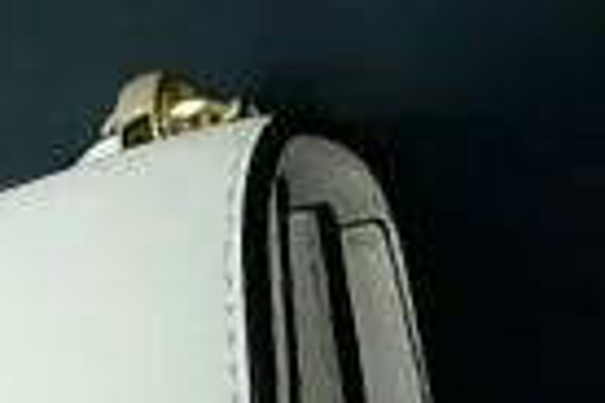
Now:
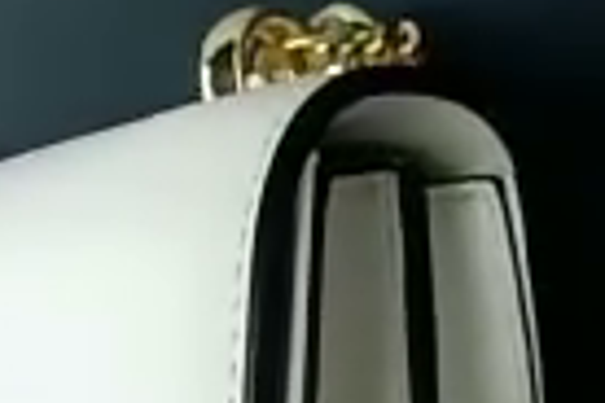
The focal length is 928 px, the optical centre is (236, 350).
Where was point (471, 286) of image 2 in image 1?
moved
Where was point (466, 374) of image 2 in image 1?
moved
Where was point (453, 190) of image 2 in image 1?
moved
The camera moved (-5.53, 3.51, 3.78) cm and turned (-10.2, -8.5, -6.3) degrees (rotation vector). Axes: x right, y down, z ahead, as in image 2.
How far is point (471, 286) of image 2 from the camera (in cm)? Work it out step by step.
Match in image 1: it moved, so can't triangulate
Depth ≈ 13.2 cm
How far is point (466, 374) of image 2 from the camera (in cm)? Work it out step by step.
Match in image 1: it moved, so can't triangulate
Depth ≈ 13.2 cm
